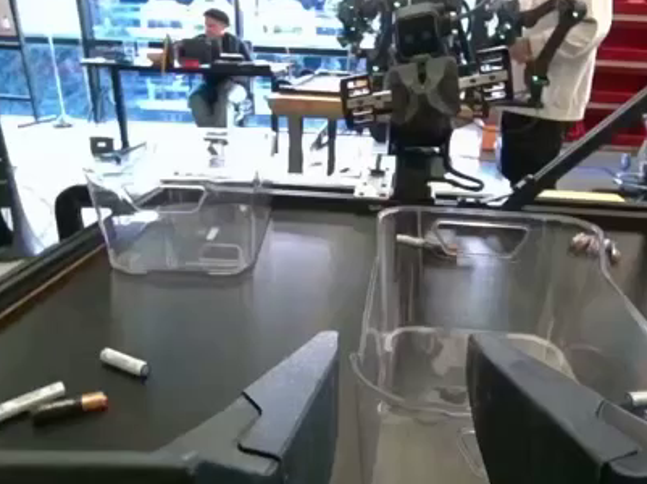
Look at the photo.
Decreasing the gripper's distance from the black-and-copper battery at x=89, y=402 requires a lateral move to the left.
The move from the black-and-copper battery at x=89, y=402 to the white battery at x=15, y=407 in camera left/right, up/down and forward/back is 4.4 centimeters left, 0.2 centimeters down and 0.7 centimeters back.
